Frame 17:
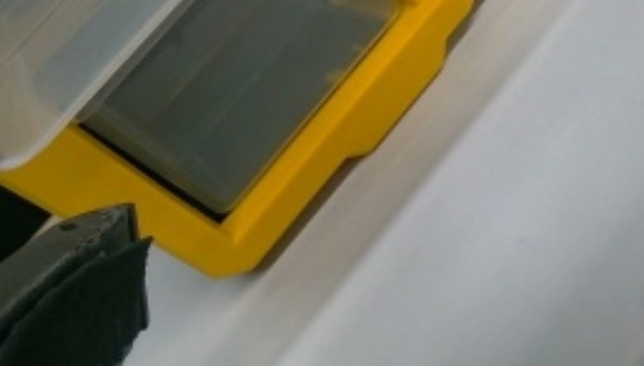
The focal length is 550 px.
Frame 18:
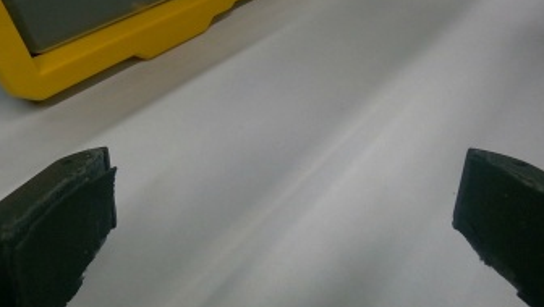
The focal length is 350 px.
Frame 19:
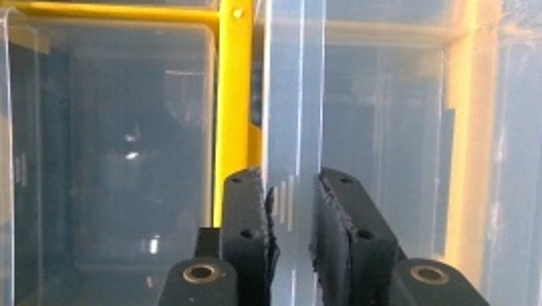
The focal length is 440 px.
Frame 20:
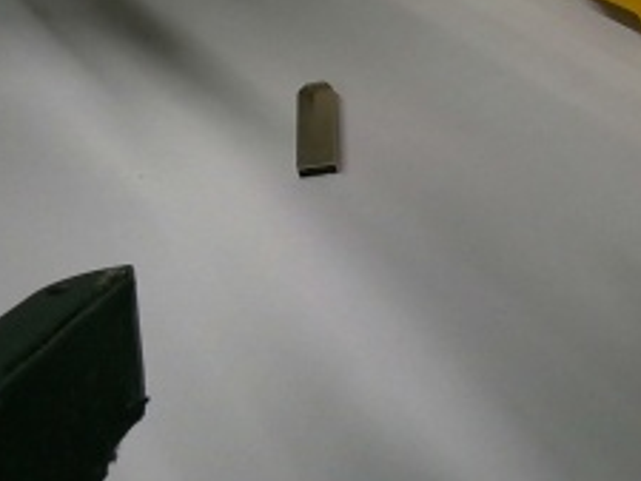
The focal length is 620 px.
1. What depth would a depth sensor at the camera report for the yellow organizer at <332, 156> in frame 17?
Around 217 mm.
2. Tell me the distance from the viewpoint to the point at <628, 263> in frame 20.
Around 151 mm.
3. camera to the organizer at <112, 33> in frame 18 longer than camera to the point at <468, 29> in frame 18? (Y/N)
N.
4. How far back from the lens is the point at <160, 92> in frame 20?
Around 230 mm.
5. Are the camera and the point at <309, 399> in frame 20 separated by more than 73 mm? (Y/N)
Y.
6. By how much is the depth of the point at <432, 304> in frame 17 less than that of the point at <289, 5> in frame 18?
106 mm.
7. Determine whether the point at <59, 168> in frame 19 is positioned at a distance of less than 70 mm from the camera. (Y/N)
N.
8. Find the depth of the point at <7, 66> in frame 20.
Around 260 mm.
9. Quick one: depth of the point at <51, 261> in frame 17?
Around 74 mm.
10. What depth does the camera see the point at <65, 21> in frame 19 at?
Around 161 mm.
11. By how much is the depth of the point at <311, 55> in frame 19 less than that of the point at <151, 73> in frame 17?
93 mm.
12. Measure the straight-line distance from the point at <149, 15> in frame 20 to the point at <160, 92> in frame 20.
Around 51 mm.
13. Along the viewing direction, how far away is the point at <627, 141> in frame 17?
Around 160 mm.
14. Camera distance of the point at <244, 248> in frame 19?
Around 75 mm.
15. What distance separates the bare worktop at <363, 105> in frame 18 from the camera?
Around 210 mm.
